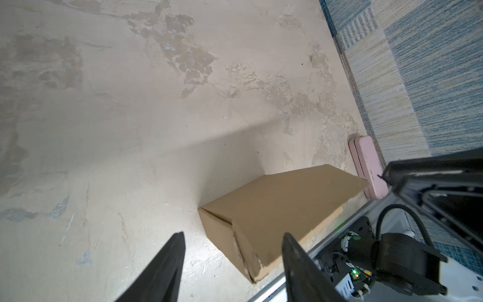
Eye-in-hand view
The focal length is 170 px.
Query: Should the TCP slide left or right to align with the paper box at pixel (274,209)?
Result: right
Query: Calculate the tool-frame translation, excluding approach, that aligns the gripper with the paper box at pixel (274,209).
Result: right: 1.8 inches; down: 2.3 inches
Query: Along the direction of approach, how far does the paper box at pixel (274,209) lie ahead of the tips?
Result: 3.1 inches
